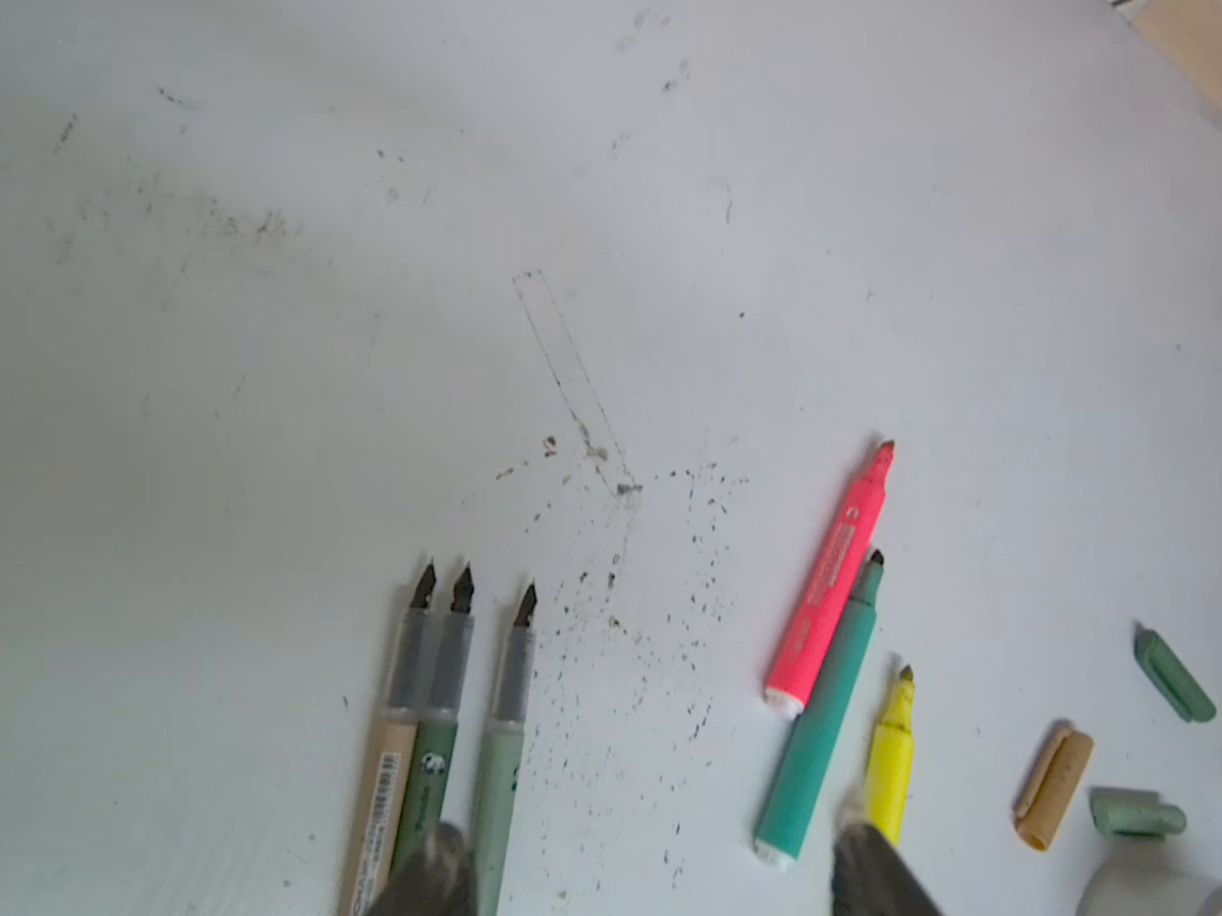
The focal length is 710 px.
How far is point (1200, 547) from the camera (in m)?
0.423
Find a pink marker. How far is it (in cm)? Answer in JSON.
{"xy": [831, 576], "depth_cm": 28.2}
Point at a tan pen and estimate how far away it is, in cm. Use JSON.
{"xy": [378, 794], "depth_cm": 20.0}
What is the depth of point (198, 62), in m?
0.224
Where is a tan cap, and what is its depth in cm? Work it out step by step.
Location: (1055, 784)
Edges: (1024, 842), (1077, 729)
Apparent size = √((1077 - 1024)² + (842 - 729)²) = 125 px
Real size ≈ 5.7 cm
Depth = focal length · real size / apparent size = 710 · 5.7 / 125 = 32.4 cm
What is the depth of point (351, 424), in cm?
22.4
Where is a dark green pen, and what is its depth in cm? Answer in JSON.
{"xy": [436, 762], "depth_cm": 20.8}
